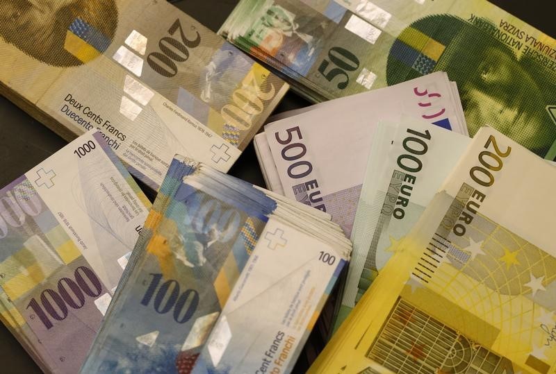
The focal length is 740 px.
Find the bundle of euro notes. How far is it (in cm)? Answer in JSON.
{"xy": [345, 142], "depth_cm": 30.0}
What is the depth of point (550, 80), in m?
0.30
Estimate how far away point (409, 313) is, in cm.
27.1
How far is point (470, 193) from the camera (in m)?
0.28
